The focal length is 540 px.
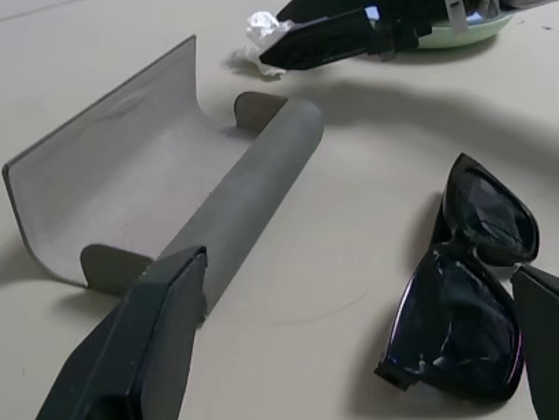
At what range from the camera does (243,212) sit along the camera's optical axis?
0.810 feet

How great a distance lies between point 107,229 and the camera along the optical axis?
0.269m

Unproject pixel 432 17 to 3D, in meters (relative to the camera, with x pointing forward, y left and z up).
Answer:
(0.340, -0.096, 0.120)

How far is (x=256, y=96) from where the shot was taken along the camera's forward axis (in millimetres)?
328

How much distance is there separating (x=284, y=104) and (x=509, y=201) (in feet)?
0.443

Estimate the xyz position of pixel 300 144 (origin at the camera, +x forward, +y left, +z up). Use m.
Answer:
(0.299, -0.011, 0.035)

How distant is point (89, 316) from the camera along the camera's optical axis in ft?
0.741

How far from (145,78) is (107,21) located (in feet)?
0.788

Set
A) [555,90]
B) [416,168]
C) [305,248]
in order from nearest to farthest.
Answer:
[305,248]
[416,168]
[555,90]

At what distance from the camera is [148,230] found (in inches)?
10.59

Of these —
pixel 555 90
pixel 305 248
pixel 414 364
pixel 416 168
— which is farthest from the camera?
pixel 555 90

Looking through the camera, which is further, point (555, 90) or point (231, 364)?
point (555, 90)

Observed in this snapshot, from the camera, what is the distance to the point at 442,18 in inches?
13.41

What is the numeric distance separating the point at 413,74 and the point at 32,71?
283mm

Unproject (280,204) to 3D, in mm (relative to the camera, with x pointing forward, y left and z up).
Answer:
(285, -1, 2)

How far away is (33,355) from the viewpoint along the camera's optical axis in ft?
0.690

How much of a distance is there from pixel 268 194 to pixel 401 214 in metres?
0.070

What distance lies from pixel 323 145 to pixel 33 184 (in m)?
0.167

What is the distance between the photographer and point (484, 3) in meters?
0.338

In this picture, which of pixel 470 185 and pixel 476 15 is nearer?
pixel 470 185

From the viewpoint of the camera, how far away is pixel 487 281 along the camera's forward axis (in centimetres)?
21.9

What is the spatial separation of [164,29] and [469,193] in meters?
0.325
